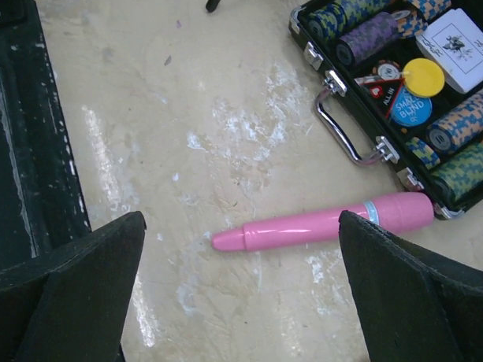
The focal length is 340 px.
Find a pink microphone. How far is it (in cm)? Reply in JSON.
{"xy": [400, 212], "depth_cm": 35.2}
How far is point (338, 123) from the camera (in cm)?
41.4
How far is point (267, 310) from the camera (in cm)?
37.1
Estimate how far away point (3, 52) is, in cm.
42.2
